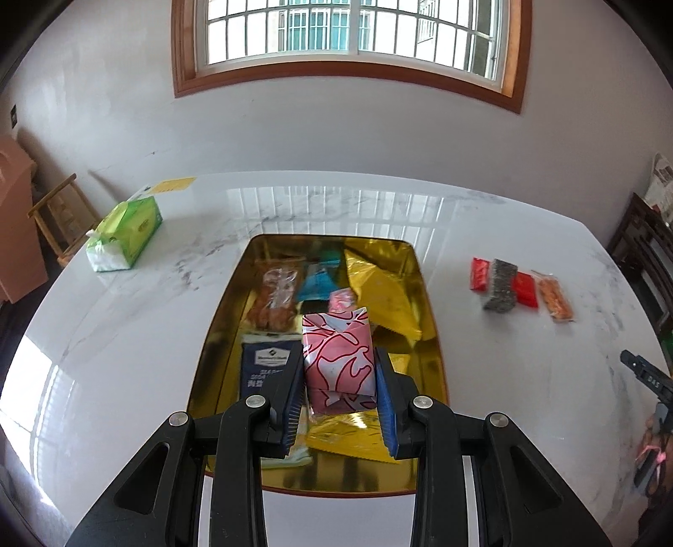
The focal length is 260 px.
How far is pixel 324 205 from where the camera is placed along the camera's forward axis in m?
0.42

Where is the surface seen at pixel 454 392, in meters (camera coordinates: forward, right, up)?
(0.204, 0.106, -0.098)

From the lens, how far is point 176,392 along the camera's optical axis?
191 millimetres

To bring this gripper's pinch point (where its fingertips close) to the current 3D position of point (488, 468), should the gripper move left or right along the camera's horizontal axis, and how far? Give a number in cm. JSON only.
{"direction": "right", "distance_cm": 4.2}

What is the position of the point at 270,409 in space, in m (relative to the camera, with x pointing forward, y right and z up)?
(0.072, -0.021, -0.039)

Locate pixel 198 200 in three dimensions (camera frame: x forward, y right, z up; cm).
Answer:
(44.1, -27.6, 16.8)

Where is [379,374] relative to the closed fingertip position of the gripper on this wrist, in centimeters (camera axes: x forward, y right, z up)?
(-3.4, 1.7, 0.0)

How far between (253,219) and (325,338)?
330 mm

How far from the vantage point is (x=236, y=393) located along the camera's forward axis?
19.2 cm

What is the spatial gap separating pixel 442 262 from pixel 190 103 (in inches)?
45.81

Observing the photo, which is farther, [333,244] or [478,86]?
[478,86]

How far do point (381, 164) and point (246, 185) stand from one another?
0.73m

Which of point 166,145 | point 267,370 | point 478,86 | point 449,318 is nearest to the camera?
point 267,370

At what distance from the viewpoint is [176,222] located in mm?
384

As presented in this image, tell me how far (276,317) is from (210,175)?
0.48 meters

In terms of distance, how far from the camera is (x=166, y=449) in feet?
0.17

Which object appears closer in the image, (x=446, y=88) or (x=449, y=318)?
(x=449, y=318)

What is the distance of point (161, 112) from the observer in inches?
30.38

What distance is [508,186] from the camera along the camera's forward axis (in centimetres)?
104.2

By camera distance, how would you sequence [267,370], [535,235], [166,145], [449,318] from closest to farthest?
[267,370] < [449,318] < [535,235] < [166,145]

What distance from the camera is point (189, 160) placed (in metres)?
0.96

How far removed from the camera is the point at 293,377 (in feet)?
0.29

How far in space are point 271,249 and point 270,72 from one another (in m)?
0.92

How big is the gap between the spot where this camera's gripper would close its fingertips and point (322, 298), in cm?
12.9

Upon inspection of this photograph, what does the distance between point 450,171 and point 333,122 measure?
0.56 meters

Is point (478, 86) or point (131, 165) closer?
point (478, 86)

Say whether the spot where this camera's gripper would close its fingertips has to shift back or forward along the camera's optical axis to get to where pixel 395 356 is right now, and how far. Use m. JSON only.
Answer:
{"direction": "forward", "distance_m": 0.085}
